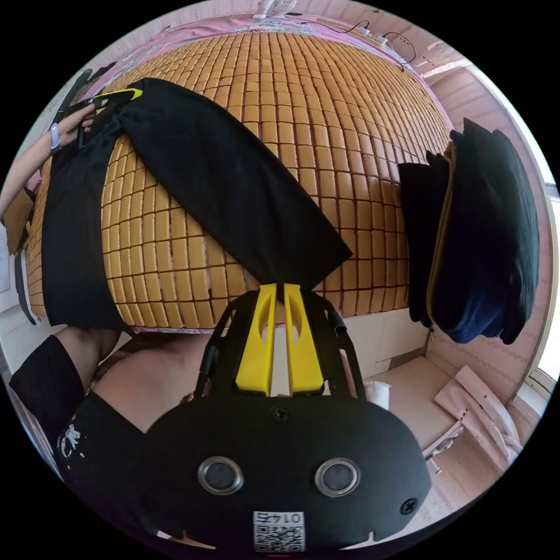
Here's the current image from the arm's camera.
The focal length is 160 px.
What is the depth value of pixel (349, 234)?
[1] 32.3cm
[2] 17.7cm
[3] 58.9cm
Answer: [2] 17.7cm
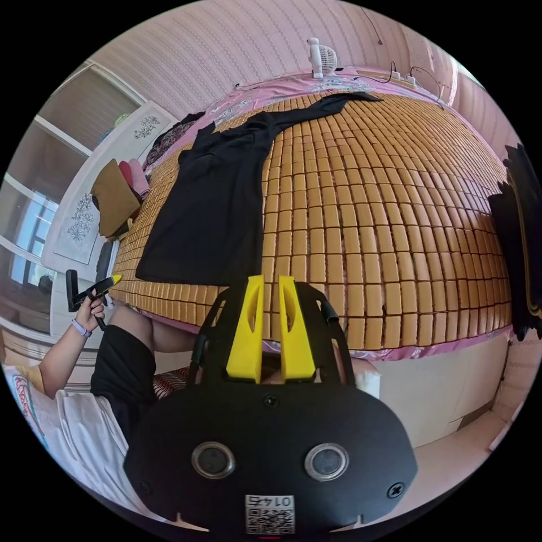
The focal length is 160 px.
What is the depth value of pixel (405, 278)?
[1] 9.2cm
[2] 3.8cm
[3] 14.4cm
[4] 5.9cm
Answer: [3] 14.4cm
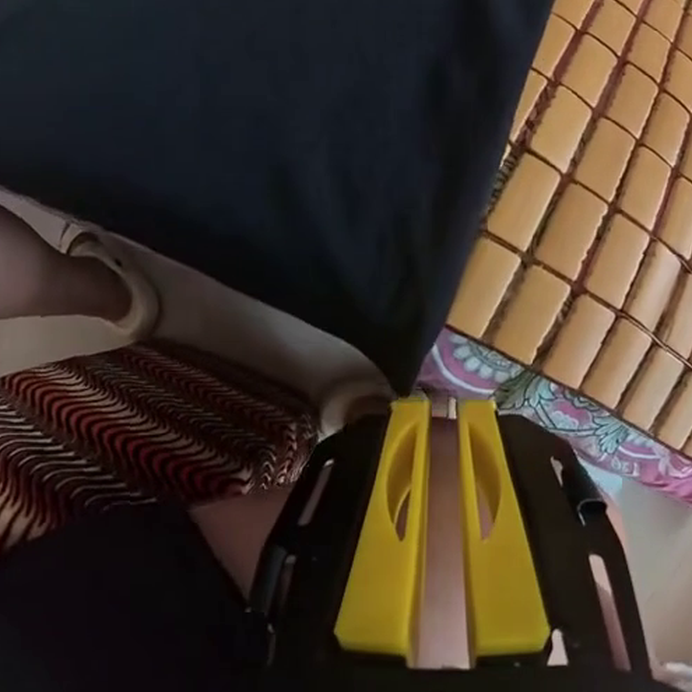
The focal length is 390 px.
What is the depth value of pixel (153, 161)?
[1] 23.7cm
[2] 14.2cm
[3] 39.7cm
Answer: [2] 14.2cm
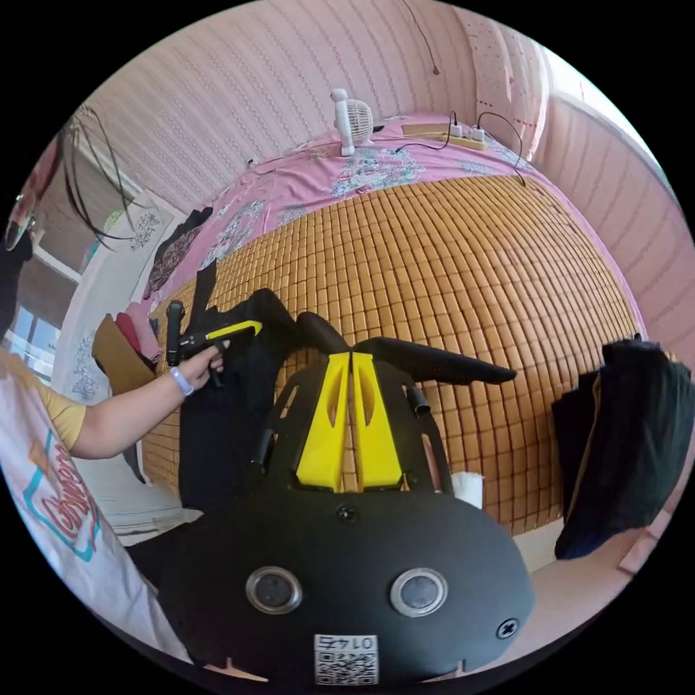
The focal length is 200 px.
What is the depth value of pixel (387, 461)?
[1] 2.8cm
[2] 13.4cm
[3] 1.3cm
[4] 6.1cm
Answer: [4] 6.1cm
